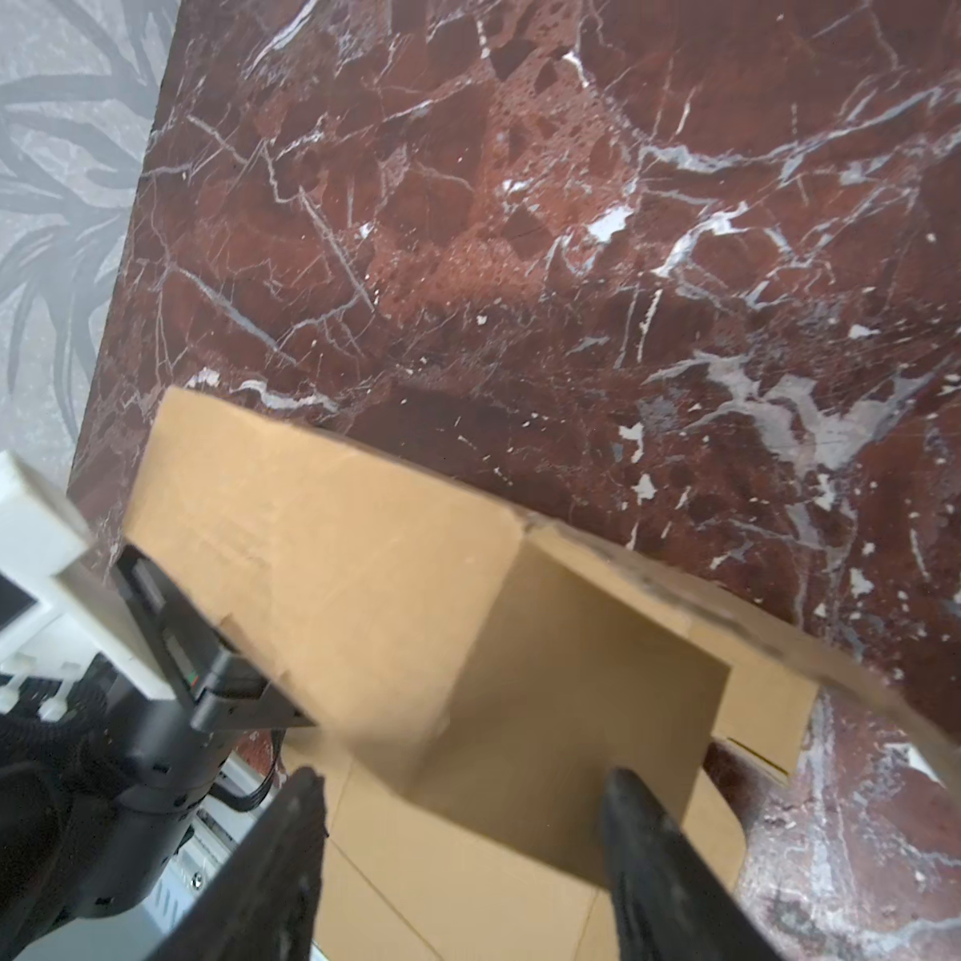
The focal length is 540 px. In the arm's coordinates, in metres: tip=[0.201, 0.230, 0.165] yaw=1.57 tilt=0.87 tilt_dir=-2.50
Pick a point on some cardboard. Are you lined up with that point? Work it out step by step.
Cardboard: pixel (500, 655)
Going straight down, the gripper lands at: (461, 792)
Gap right in the image ~ 0.009 m
Gap up in the image ~ 0.022 m
Image right, in the arm's axes = (cos(yaw), sin(yaw)) = (cos(1.57), sin(1.57)) = (0.001, 1.000)
Image up, in the arm's axes = (-sin(yaw), cos(yaw)) = (-1.000, 0.001)
Move = gap right * image right + gap up * image up = 0.009 * (0.001, 1.000) + 0.022 * (-1.000, 0.001) = (-0.022, 0.009) m
Goal = tip + move = (0.201, 0.230) + (-0.022, 0.009) = (0.179, 0.239) m
Distance to move = sqrt((-0.022)**2 + 0.009**2) = 0.024 m
Lined up (within 0.02 m)? 0.024 >= 0.02, so no
